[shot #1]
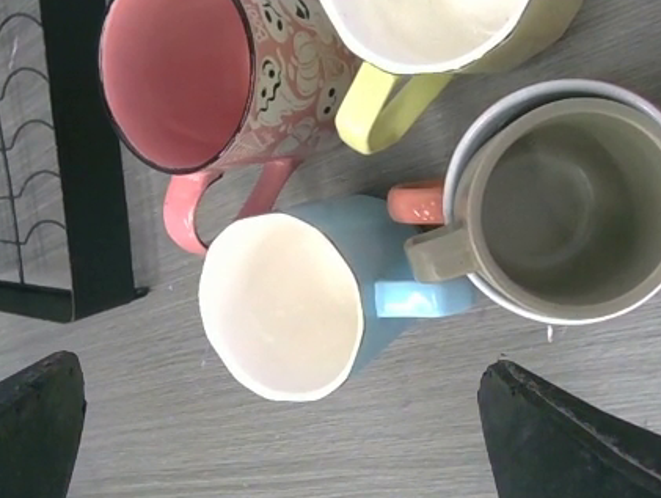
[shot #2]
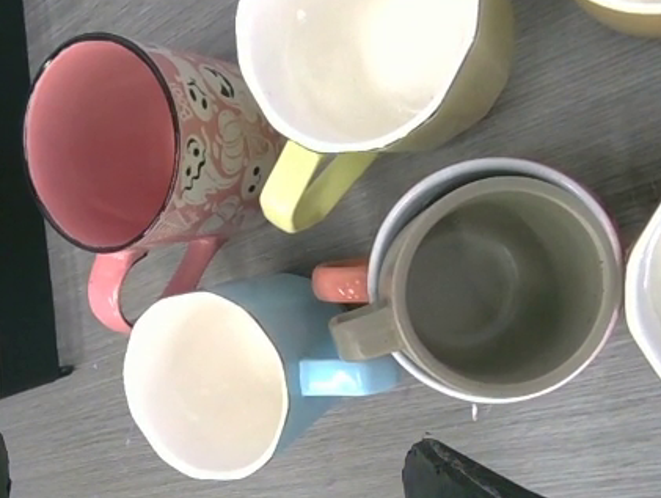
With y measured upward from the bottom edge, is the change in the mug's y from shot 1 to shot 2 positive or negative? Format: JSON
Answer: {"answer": "negative"}
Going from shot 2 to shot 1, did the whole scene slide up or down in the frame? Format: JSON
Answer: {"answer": "up"}
